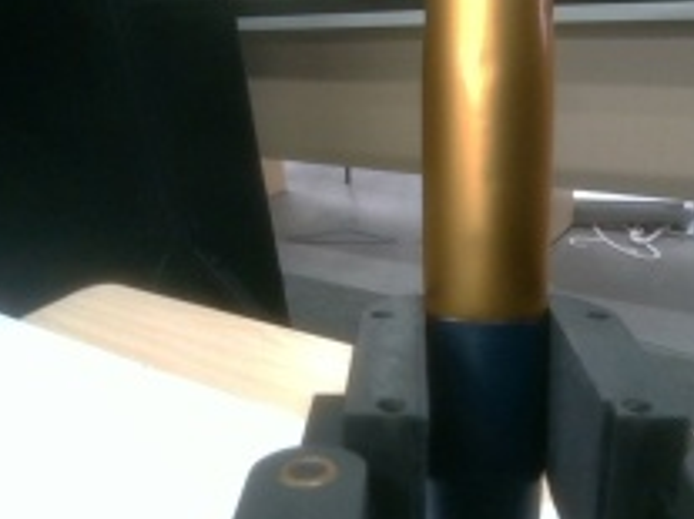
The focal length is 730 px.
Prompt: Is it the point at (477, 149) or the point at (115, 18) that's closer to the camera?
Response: the point at (477, 149)

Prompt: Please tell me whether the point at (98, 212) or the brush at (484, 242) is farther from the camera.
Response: the point at (98, 212)

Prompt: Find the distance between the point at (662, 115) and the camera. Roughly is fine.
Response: 1.3 metres

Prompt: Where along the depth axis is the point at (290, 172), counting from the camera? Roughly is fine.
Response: 3.1 metres

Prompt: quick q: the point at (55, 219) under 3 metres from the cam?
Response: yes

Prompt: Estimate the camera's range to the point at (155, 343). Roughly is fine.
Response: 0.5 metres

